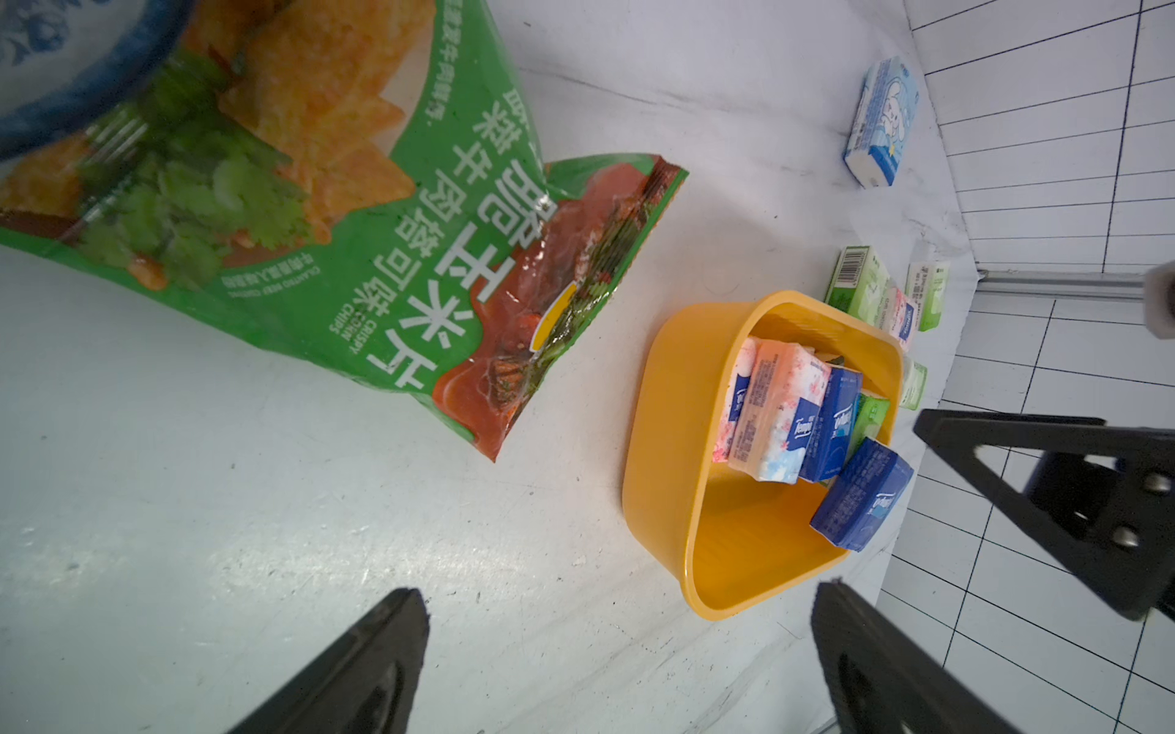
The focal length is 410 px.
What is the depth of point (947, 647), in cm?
64.2
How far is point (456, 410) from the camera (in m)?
0.138
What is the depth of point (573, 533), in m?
0.229
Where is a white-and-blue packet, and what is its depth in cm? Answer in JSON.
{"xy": [880, 123], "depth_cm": 31.5}
